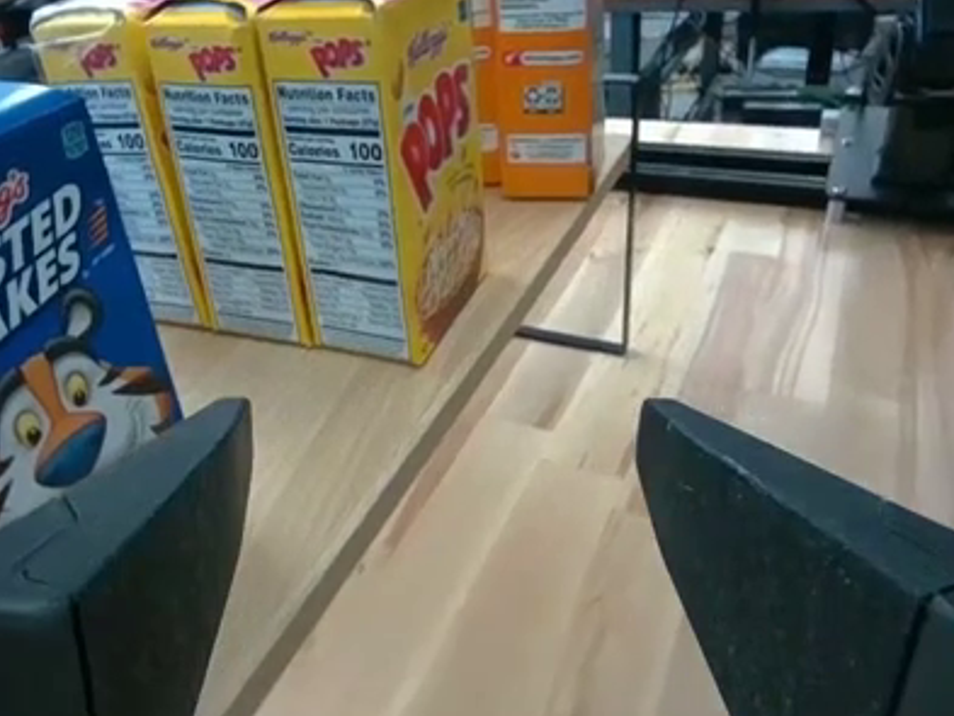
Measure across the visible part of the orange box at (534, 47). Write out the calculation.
True size ≈ 4.3 cm
Endpoints: (498, 47), (600, 47)
Apparent size = 600 - 498 = 102 px
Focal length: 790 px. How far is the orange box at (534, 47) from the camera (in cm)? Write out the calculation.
Depth = focal length × true size / apparent size = 790 × 4.3 / 102 = 33.3 cm
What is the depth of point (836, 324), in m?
0.509
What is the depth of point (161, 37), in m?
0.245
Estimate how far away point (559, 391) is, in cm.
48.6
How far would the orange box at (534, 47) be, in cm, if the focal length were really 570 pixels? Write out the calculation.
Depth = focal length × true size / apparent size = 570 × 4.3 / 102 = 24.0 cm
